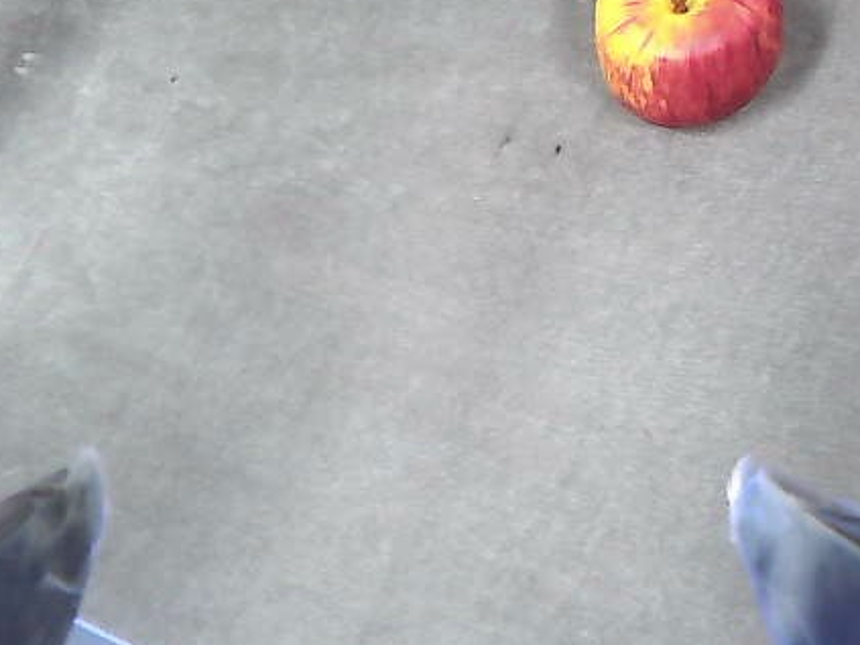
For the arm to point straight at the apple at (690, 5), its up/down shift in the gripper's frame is 5.4 centimetres up.
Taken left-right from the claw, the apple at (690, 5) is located 9.8 centimetres right.
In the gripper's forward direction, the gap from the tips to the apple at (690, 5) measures 24.0 centimetres.
